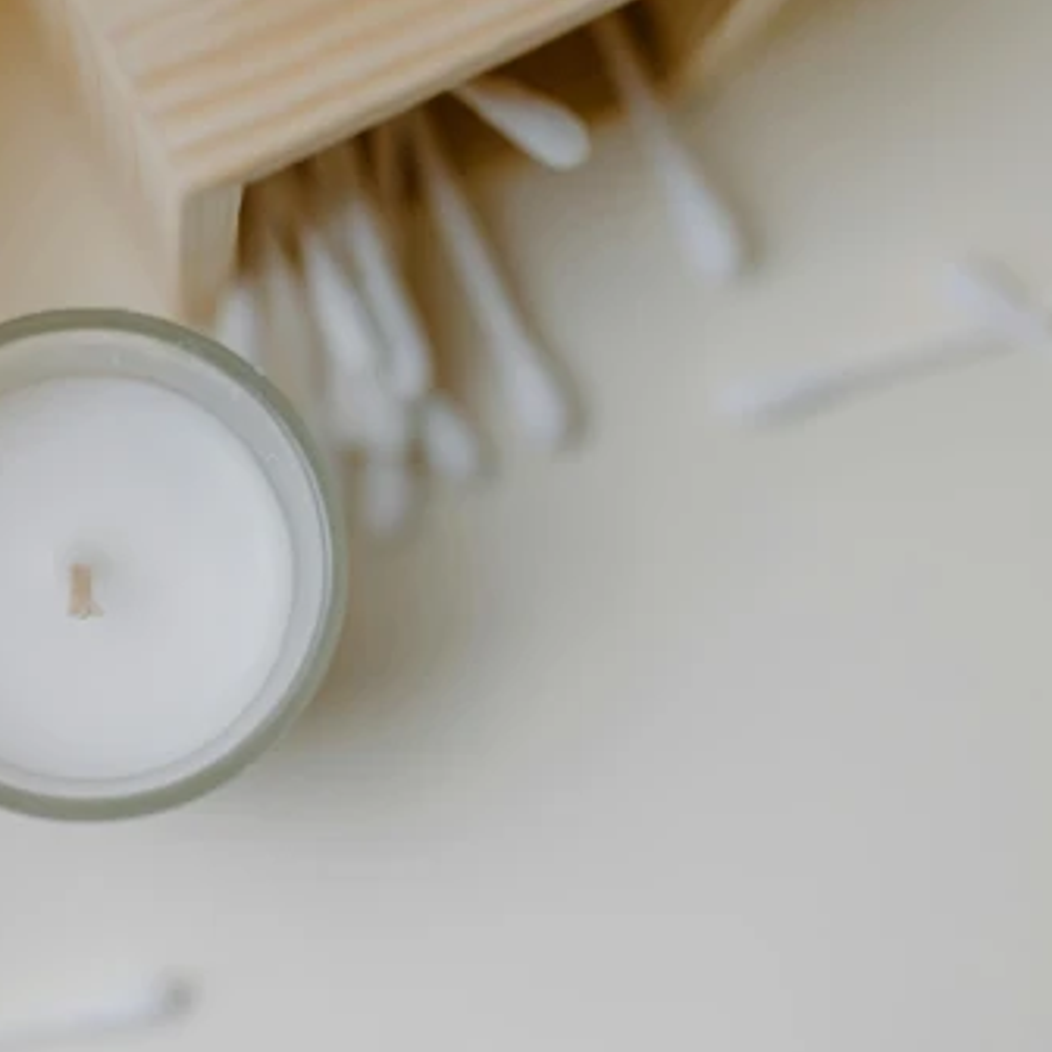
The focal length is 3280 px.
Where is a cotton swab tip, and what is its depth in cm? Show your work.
Location: (527, 120)
Edges: (461, 82), (590, 154)
Apparent size = √((590 - 461)² + (154 - 82)²) = 148 px
Real size ≈ 1.4 cm
Depth = focal length · real size / apparent size = 3280 · 1.4 / 148 = 31.0 cm
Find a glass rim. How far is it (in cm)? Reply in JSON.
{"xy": [192, 352], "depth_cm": 30.0}
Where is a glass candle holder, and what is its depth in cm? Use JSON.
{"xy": [86, 562], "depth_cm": 30.5}
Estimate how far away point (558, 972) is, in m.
0.318
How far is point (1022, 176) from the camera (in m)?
0.323
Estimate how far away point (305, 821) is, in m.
0.320
